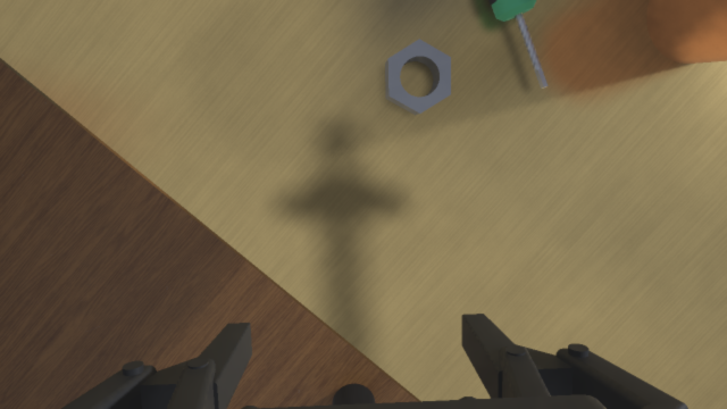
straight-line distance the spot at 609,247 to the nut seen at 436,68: 0.15m
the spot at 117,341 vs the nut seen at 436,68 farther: the spot at 117,341
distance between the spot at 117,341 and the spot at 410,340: 0.88m
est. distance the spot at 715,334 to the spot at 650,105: 0.15m
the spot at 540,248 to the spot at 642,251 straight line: 0.06m
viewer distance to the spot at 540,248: 0.28m
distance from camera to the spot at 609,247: 0.28m
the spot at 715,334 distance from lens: 0.29m
